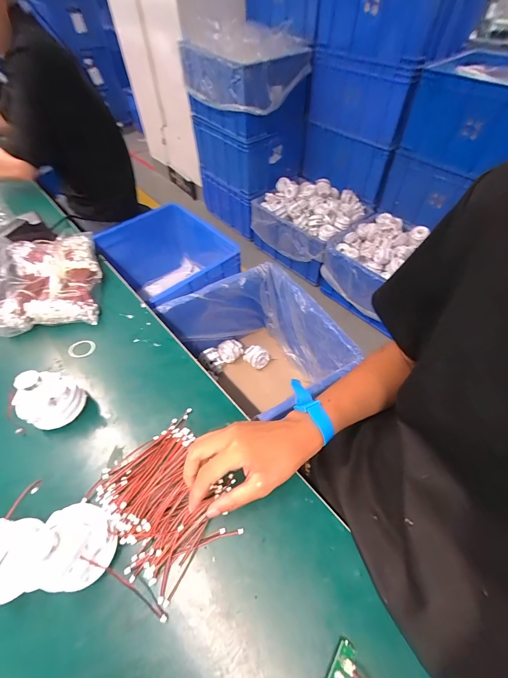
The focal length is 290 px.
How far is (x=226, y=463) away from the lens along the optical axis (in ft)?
0.97

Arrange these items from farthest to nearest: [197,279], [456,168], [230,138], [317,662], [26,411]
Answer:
[230,138]
[456,168]
[197,279]
[26,411]
[317,662]

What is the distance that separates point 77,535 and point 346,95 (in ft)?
5.48

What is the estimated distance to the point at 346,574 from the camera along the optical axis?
30.9 cm

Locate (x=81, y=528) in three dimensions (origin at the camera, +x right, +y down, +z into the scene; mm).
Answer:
(-174, 190, 296)

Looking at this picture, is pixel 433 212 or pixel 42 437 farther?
pixel 433 212

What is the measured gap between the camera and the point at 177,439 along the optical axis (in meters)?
0.37

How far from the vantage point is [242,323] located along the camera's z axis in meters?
0.98

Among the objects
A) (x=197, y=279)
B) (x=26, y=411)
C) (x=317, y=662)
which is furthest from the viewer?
(x=197, y=279)

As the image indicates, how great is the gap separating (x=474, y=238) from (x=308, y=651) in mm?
1666

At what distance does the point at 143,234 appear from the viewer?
3.593 ft

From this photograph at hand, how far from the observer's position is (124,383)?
1.477ft

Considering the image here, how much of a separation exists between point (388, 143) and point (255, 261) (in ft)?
3.43

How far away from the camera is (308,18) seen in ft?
3.86

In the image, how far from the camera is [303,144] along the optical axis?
5.006 feet

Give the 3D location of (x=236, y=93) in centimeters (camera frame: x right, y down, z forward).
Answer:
(-7.3, -104.9, 126.0)

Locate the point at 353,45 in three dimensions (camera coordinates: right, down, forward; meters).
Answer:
(0.388, -1.142, 1.145)

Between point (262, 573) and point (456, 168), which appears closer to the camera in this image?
point (262, 573)

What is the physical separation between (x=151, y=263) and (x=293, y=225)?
0.73 meters

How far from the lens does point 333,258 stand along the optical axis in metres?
1.40

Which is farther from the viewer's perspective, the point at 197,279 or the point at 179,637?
the point at 197,279

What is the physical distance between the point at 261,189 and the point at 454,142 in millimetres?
906

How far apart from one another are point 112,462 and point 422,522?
0.35 m
